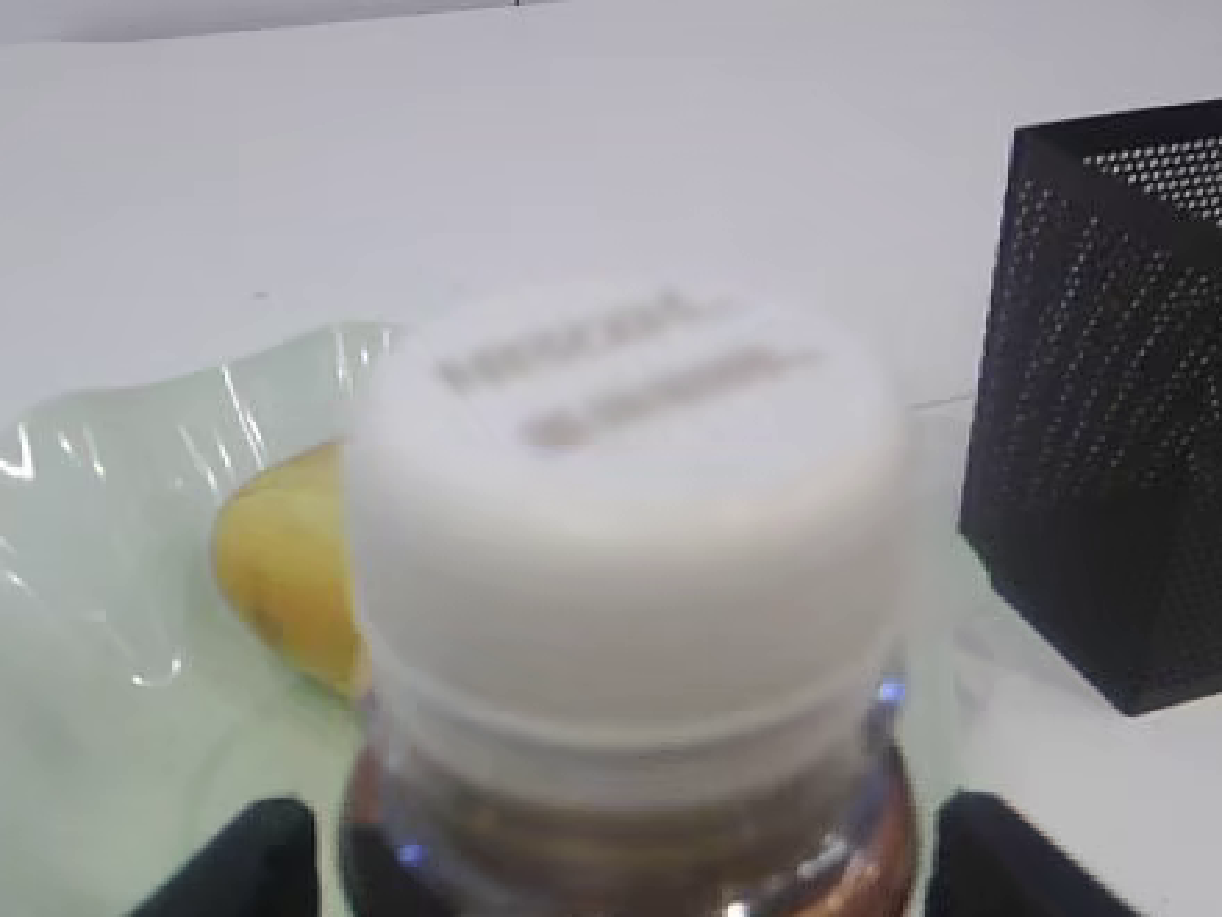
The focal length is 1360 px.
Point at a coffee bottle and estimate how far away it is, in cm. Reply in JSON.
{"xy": [629, 829], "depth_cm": 7.0}
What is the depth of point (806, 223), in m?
0.551
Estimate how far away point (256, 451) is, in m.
0.333
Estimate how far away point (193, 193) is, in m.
0.599
